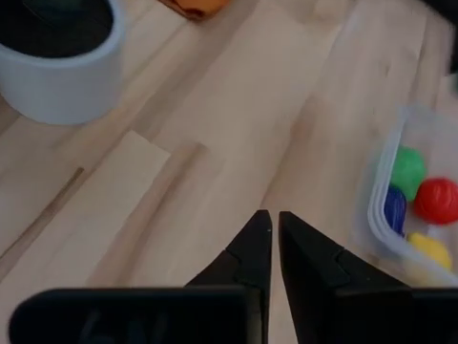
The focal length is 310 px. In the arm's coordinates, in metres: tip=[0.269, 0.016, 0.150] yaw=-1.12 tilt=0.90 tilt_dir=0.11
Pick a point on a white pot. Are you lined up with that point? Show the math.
White pot: pixel (60, 90)
Where the gripper would land if lowered vertically: (181, 288)
Gap right in the picture: about -0.107 m
Gap up in the picture: about 0.115 m
Picture right, in the arm's axes = (cos(yaw), sin(yaw)) = (cos(-1.12), sin(-1.12)) = (0.436, -0.900)
Picture up, in the arm's axes = (-sin(yaw), cos(yaw)) = (0.900, 0.436)
Move = gap right * picture right + gap up * picture up = -0.107 * (0.436, -0.900) + 0.115 * (0.900, 0.436) = (0.057, 0.146) m
Target = tip + move = (0.269, 0.016) + (0.057, 0.146) = (0.326, 0.162) m
Distance to move = sqrt(0.057^2 + 0.146^2) = 0.157 m
Lined up (within 0.02 m)? 0.157 >= 0.02, so no
